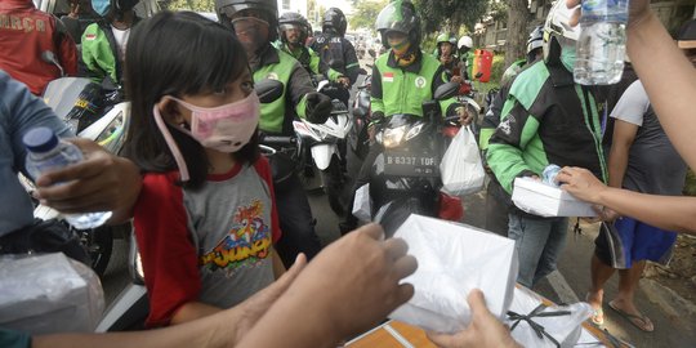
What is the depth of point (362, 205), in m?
2.71
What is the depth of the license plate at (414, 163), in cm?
250.6
